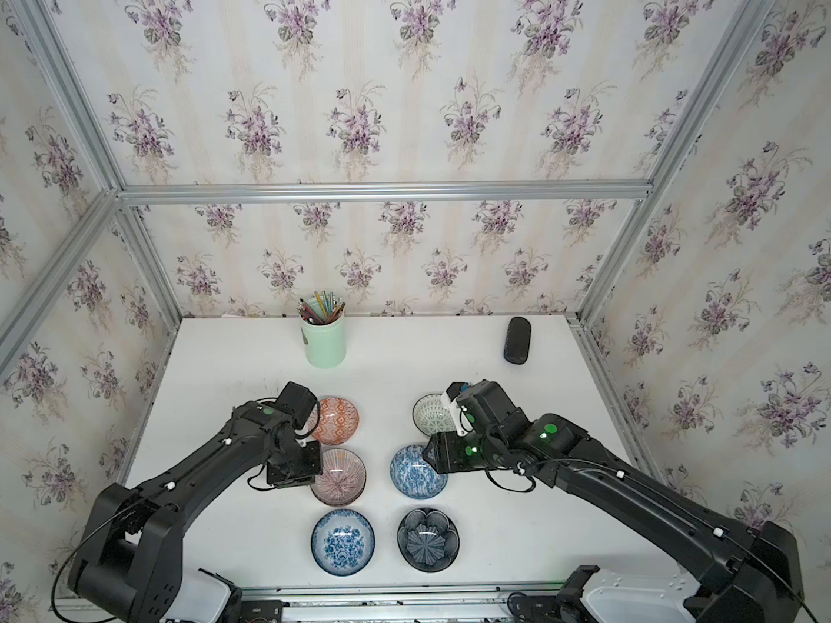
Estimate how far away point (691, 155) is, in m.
0.885
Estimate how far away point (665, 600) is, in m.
0.512
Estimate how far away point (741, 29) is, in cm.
73.4
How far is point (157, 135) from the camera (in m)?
0.892
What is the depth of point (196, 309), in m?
1.249
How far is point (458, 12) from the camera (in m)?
0.752
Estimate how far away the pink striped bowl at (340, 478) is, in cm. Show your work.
True size ≈ 11.4 cm
Edges: (331, 505), (350, 450)
Apparent size = sqrt((350 - 331)^2 + (505 - 450)^2) = 58 px
Focal length ≈ 430 px
Depth = focal length * true size / apparent size = 430 * 11.4 / 58 = 84.5 cm
